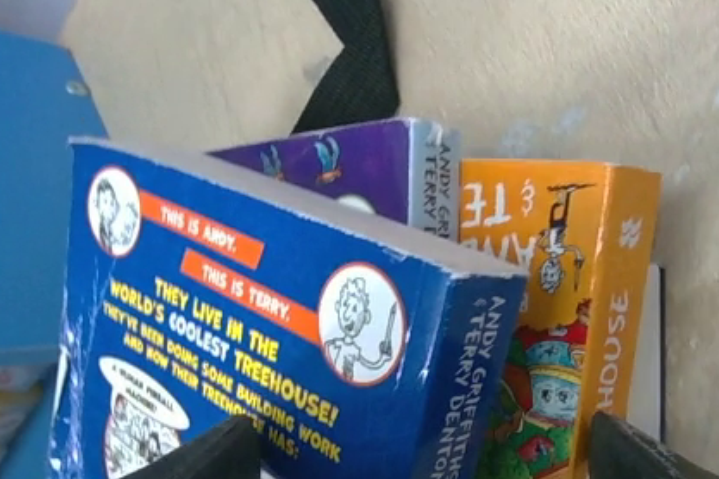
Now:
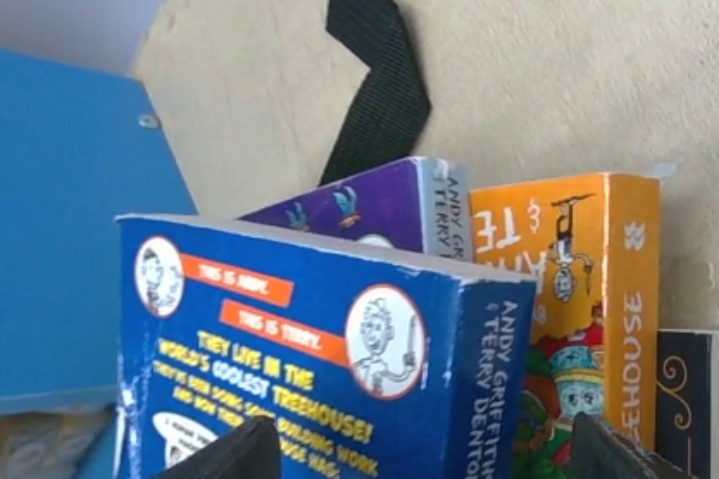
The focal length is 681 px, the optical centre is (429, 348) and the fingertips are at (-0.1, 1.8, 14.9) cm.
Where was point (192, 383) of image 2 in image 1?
[144, 332]
